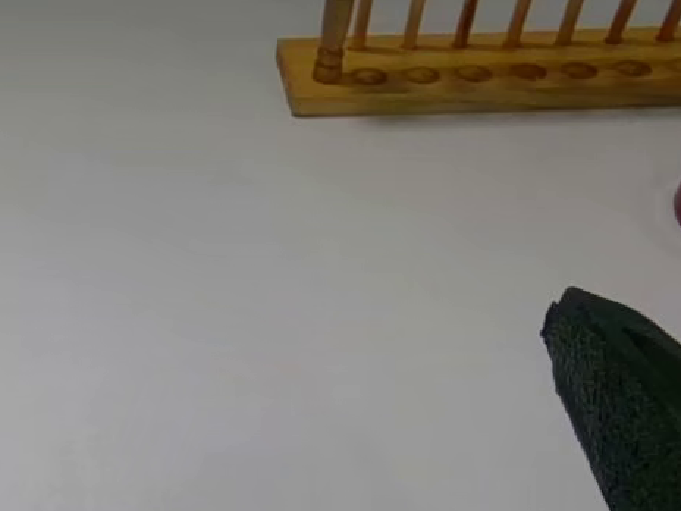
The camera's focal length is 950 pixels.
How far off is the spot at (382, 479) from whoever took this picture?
357 mm
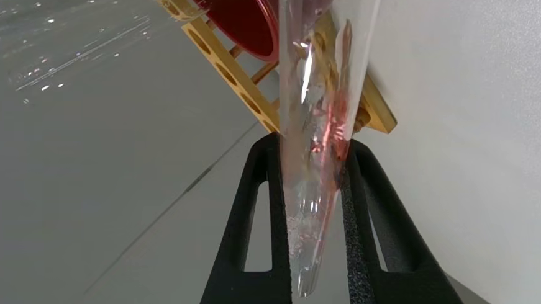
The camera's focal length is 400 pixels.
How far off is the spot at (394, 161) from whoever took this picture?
450 mm
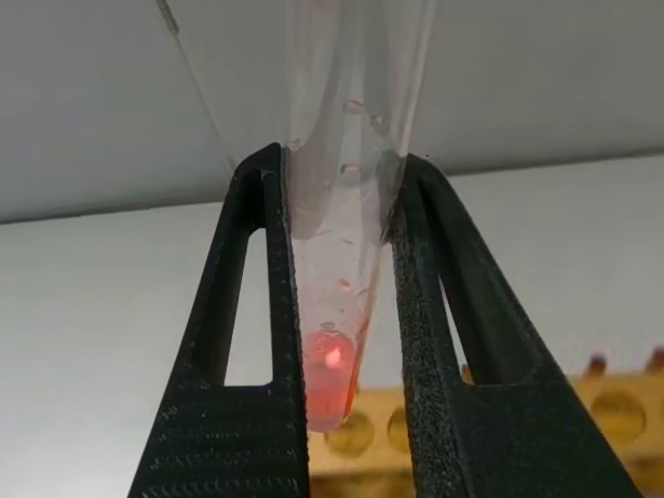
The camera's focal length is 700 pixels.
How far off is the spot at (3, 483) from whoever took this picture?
443 mm
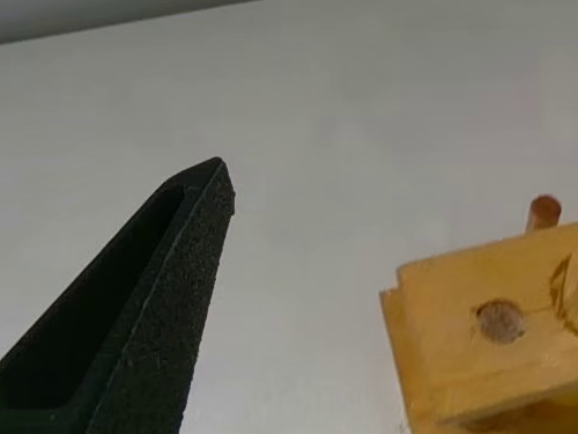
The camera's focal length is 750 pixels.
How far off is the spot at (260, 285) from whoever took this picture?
274 mm
